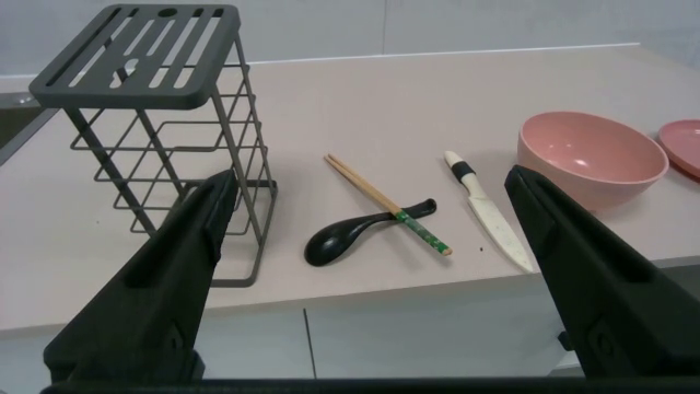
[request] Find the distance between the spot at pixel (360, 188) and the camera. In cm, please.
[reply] 44.6 cm
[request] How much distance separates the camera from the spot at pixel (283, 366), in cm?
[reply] 44.2 cm
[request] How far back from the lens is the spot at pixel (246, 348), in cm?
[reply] 40.1 cm
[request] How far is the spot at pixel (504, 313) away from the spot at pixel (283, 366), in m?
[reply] 0.273 m
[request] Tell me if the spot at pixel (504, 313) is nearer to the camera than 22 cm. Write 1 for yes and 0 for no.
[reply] 0
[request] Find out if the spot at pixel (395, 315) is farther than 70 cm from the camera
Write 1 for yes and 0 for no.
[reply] 0
